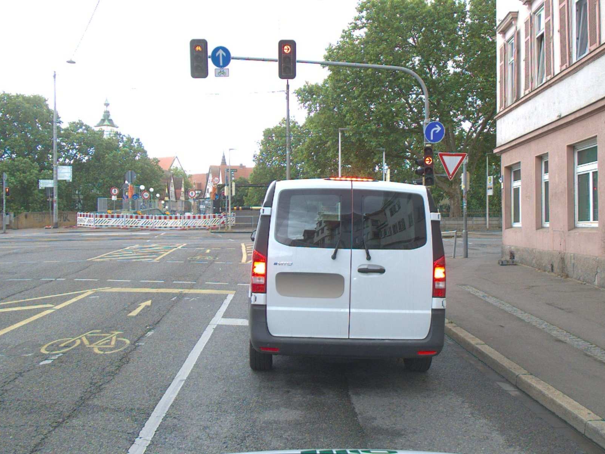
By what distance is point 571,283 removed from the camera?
12.9 metres

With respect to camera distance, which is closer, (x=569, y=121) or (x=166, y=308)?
(x=166, y=308)

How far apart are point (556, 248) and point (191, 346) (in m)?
10.7

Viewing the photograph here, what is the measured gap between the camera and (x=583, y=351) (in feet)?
22.8

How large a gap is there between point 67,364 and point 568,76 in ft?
40.0

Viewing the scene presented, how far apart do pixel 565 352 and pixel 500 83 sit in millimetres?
14148

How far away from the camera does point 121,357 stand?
6716 millimetres

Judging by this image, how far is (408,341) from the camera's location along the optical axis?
5388 millimetres

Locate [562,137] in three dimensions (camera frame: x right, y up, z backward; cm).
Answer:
(615, 201, -1428)

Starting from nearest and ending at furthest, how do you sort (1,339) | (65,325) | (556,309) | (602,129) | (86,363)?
(86,363)
(1,339)
(65,325)
(556,309)
(602,129)

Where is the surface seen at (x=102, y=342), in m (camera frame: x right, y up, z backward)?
(-2.41, -1.32, -7.43)

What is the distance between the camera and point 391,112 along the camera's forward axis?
42026 millimetres

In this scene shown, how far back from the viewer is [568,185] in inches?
551

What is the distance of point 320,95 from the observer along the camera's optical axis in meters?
44.9

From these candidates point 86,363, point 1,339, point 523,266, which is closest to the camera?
point 86,363

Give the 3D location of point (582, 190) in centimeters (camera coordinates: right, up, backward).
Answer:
(639, 80, -1381)

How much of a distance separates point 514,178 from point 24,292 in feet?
46.3

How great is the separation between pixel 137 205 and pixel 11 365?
45.3m

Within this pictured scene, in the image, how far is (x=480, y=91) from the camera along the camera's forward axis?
43.8 metres

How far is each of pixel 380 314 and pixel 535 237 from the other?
1220 cm

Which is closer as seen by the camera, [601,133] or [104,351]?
[104,351]

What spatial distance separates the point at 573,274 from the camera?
13.7 m

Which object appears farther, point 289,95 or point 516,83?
point 289,95
